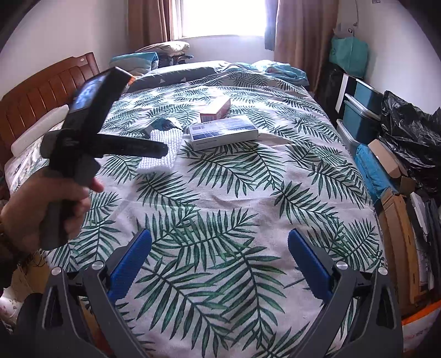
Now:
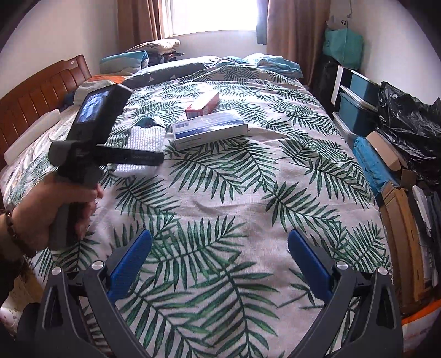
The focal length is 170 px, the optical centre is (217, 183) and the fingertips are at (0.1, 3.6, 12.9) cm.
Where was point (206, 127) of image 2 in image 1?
[221, 130]
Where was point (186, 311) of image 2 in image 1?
[205, 290]
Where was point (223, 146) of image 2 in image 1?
[236, 149]
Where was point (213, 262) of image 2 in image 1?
[230, 247]
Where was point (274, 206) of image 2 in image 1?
[281, 202]
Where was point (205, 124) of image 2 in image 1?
[219, 128]
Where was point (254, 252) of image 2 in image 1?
[265, 239]
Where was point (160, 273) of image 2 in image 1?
[181, 256]
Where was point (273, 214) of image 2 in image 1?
[280, 209]
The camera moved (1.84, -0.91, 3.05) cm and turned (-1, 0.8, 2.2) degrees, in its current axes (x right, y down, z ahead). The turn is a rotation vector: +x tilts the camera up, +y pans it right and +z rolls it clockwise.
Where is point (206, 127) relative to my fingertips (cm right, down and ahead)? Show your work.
Same point in image 1: (221, 130)
Lens distortion: small
With the camera's turn undone = (221, 130) rotated by (1, -0.8, -2.2) degrees = (217, 127)
Parallax in x = 217 − 206 = 11 px
Pixels from centre = 217 − 217 = 0 px
Depth = (focal length × move right − pixels from centre × move ahead) / parallax = (170 × 1.84 − 0 × 3.05) / 11 = (312.8 − 0) / 11 = 312.8 / 11 = 28.4 cm
Right of the camera ≈ -2.0 cm
Down from the camera ≈ -9.8 cm
Offset = (right, down, depth) − fingertips = (-2.0, -9.8, 28.4) − (0.1, 3.6, 12.9) = (-2.1, -13.4, 15.5) cm
Is that point where the fingertips would close? no
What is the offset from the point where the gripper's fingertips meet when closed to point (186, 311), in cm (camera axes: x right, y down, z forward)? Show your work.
Same point in image 1: (205, 290)
Lens distortion: too large to triangulate
Depth by eye ≈ 12.0 cm
Right of the camera ≈ -2.8 cm
Down from the camera ≈ 11.6 cm
Offset = (right, down, depth) − fingertips = (-2.8, 11.6, 12.0) − (0.1, 3.6, 12.9) = (-2.9, 8.0, -0.9) cm
Is that point where the fingertips would close? no
